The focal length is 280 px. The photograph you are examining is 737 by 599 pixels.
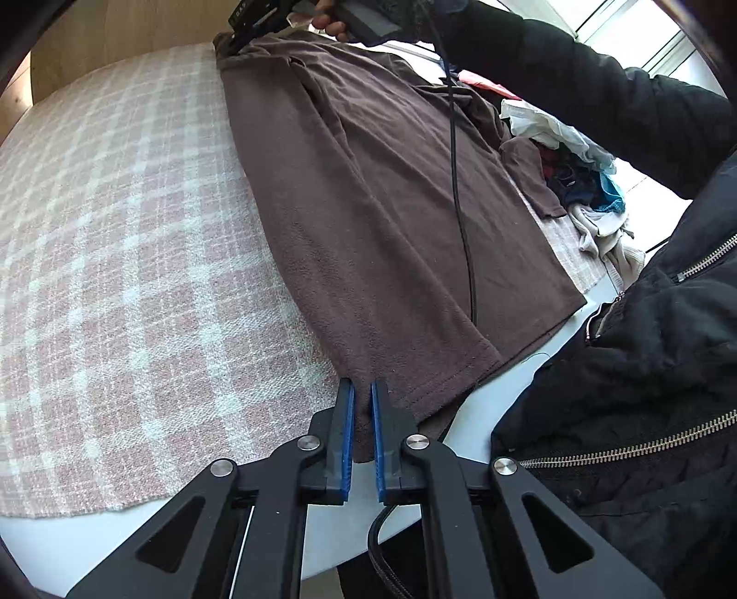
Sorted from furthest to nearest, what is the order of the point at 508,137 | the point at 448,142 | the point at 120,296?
the point at 508,137 → the point at 448,142 → the point at 120,296

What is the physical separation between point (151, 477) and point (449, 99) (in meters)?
0.59

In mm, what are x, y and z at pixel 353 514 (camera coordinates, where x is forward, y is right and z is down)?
(142, -7, 126)

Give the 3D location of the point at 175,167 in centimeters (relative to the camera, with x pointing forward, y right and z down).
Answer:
(17.7, -15.9, -12.0)

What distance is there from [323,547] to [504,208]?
395 millimetres

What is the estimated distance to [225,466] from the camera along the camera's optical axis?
6.4cm

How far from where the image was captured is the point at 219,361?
146 millimetres

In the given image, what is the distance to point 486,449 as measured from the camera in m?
0.19

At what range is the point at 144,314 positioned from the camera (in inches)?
5.35

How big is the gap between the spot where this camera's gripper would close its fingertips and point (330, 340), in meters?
0.03

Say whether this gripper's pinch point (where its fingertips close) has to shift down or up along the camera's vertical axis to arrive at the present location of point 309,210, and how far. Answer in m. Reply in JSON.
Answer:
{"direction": "up", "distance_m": 0.101}

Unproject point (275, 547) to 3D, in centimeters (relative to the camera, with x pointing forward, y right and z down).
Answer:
(4.0, -1.8, 4.8)

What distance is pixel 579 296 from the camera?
317 millimetres

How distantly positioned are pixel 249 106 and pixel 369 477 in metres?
0.32

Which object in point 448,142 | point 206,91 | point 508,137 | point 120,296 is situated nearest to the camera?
point 120,296

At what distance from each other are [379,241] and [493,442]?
18.0 cm

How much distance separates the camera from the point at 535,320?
26.5 cm

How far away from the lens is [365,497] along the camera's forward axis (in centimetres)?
14.9

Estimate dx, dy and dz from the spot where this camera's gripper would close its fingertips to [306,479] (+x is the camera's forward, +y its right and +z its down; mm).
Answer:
(-63, -16, 12)

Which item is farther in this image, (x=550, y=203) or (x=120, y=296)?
(x=550, y=203)

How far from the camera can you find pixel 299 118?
212 mm

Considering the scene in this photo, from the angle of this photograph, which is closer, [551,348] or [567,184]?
[551,348]

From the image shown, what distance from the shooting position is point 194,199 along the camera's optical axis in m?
0.17

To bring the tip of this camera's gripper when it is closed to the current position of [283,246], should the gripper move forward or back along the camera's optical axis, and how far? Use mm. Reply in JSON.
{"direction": "forward", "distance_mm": 33}

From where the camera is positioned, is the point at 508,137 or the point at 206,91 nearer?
the point at 206,91

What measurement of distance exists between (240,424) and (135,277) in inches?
4.62

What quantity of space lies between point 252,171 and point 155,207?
3.18 inches
